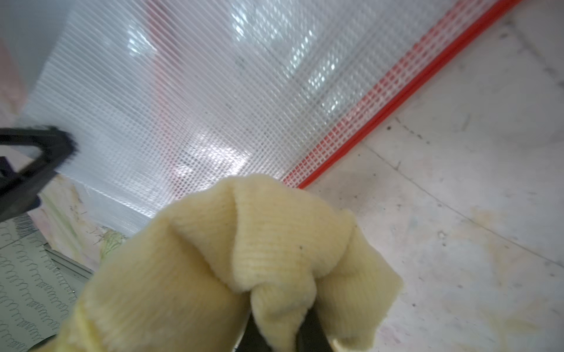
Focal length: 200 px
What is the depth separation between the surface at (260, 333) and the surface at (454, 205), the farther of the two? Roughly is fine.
50mm.
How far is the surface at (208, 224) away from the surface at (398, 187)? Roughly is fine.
109mm.
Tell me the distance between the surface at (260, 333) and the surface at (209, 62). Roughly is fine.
138mm.
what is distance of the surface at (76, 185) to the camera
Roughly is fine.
285mm.
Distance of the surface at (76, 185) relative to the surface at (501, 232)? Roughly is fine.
453mm.
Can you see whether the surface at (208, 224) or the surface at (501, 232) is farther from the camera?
The surface at (501, 232).
